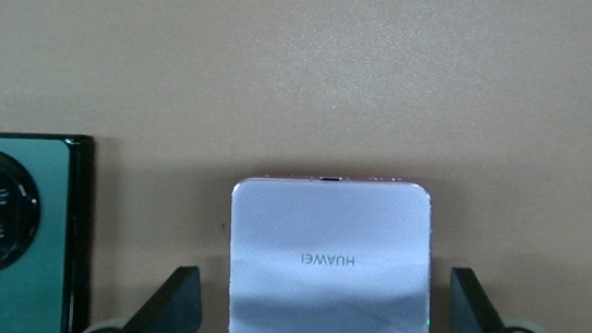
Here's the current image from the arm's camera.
Q: The dark green slab phone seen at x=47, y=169 is the target. How far do I shift sideways and vertically to align?
A: 104 millimetres to the left, then 43 millimetres up.
